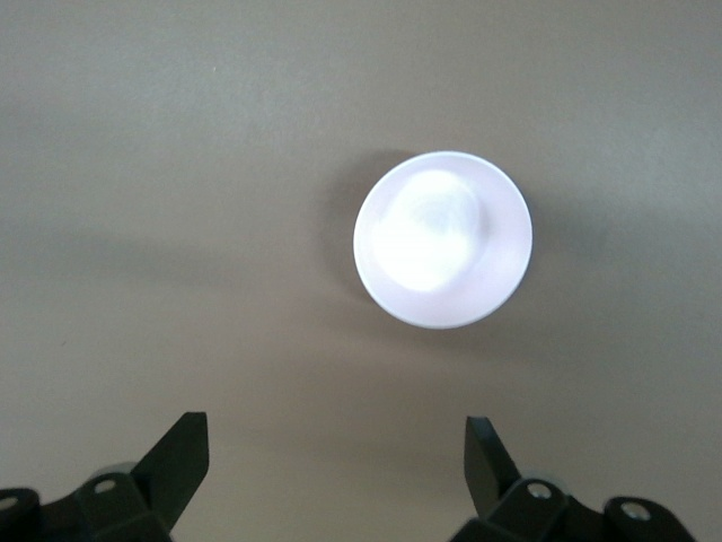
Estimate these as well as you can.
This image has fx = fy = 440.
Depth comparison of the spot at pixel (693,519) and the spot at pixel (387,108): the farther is the spot at pixel (693,519).
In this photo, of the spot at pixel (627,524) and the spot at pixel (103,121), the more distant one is the spot at pixel (103,121).
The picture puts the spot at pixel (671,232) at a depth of 33.1 centimetres.
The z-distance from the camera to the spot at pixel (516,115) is 31.0 centimetres.
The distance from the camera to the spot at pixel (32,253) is 34.2 centimetres.
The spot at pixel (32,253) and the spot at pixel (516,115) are 38.4 centimetres apart.
